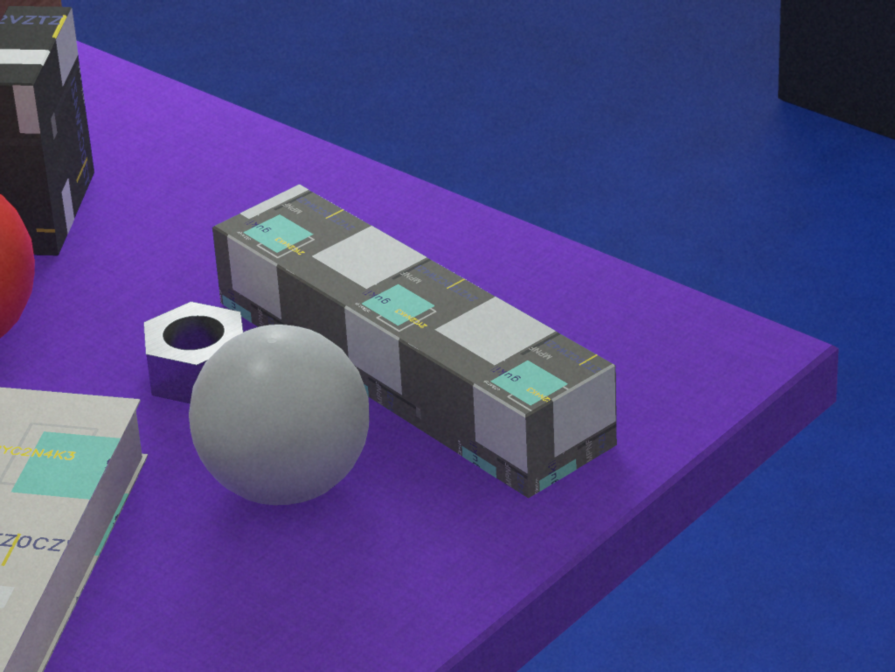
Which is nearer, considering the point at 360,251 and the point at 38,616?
the point at 38,616

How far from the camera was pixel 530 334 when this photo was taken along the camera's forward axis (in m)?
1.030

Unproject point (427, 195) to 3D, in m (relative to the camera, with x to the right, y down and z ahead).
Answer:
(-0.009, -0.062, 1.191)

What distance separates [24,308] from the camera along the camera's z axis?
1.094 metres

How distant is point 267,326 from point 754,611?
1.116 meters

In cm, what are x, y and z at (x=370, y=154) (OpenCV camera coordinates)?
(-7.5, -17.7, 263.8)

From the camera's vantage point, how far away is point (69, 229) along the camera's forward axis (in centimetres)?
117.9

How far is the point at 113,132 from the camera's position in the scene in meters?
1.250

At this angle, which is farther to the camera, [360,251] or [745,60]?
[745,60]

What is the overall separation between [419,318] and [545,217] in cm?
149.3

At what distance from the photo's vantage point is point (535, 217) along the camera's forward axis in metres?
2.529

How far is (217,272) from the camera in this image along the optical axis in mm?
1118

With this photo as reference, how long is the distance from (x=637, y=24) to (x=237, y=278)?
1.775m

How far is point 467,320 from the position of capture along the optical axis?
104.0 cm

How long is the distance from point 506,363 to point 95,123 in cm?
32.3

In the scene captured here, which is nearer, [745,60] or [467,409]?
[467,409]

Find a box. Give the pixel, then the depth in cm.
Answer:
(43, 122), 113.3 cm

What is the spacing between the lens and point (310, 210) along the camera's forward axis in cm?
111.2
